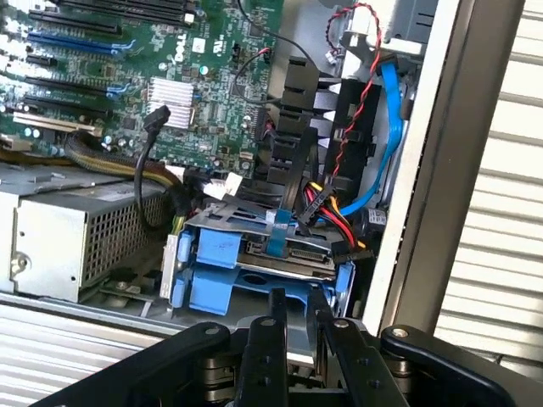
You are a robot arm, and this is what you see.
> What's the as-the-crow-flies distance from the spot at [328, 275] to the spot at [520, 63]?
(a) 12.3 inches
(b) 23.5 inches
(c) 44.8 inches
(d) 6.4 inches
a
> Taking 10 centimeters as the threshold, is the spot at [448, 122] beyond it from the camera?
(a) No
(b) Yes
b
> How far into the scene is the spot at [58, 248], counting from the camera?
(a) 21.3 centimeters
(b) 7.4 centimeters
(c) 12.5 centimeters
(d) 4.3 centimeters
a
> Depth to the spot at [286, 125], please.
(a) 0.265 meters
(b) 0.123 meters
a
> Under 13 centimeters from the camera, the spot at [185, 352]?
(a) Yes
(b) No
a
